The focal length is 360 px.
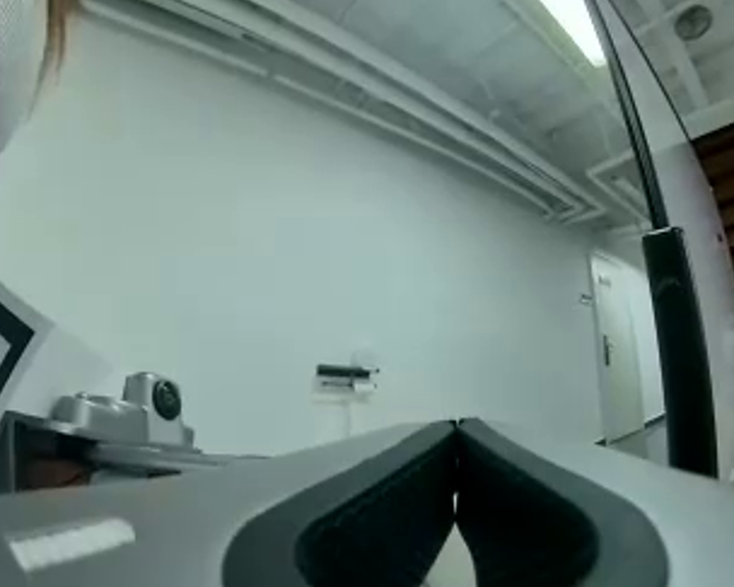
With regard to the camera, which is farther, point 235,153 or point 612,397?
point 612,397

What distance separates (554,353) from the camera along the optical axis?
255.2 cm

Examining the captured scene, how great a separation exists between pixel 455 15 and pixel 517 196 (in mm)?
1609

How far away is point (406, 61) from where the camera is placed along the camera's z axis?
191.3cm

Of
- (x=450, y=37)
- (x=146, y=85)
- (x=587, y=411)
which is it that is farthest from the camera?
(x=587, y=411)

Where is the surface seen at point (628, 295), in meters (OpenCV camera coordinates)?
(2.959, 0.098, 3.477)

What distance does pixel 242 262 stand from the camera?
1608 mm

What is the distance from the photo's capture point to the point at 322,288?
1764mm

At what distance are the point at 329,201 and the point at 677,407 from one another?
5.931ft

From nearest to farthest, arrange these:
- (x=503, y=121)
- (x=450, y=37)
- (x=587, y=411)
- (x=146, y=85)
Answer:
(x=146, y=85) → (x=450, y=37) → (x=503, y=121) → (x=587, y=411)

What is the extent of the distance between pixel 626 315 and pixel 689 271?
4047mm

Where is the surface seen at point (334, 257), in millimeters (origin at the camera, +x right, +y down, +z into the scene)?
(-163, -177, 1829)

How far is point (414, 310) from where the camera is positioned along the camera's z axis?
1.991m

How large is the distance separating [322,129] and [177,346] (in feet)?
4.299

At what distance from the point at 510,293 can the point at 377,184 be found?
120.7 cm

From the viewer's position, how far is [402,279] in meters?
2.002

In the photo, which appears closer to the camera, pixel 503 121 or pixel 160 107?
pixel 160 107

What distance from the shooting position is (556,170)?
2.282 meters

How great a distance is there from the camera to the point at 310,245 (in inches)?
69.87

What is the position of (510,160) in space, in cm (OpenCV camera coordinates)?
(97.7, -92.8, 228.5)

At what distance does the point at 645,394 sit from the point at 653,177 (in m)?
4.270

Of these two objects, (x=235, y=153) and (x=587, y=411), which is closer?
(x=235, y=153)

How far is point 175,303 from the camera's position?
1441 mm
